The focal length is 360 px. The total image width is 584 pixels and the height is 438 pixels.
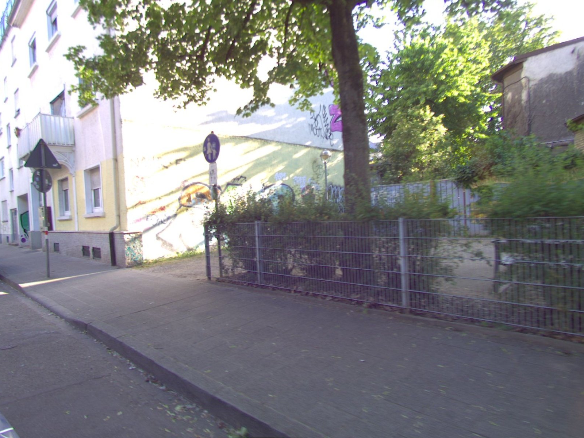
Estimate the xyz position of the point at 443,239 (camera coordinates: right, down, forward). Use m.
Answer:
(1.61, 0.21, 4.03)

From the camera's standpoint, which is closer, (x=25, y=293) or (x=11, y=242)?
(x=25, y=293)

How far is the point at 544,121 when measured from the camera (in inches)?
674

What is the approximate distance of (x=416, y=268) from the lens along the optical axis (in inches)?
173

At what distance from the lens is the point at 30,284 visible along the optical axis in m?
8.02

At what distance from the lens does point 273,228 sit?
263 inches

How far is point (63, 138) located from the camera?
12164mm

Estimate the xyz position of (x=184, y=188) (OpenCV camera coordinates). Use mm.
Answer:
(-3304, -929, 11029)

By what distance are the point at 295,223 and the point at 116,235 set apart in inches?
249

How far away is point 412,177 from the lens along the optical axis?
512 cm

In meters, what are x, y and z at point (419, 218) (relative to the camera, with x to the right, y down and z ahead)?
(1.48, -0.01, 4.34)

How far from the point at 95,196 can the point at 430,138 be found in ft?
53.9

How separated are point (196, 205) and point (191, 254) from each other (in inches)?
60.0

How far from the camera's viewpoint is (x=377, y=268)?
5097 millimetres

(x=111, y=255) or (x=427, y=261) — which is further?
(x=111, y=255)

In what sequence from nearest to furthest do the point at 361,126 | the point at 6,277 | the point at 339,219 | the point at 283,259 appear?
the point at 339,219, the point at 361,126, the point at 283,259, the point at 6,277

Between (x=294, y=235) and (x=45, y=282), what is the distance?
6411 millimetres

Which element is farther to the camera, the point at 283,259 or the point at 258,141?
the point at 258,141

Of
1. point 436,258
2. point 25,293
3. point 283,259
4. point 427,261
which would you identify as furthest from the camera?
point 25,293

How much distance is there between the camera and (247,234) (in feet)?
20.6

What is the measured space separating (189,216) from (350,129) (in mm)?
7007

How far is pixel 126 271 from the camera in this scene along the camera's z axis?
9022 mm

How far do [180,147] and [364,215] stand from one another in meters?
7.83
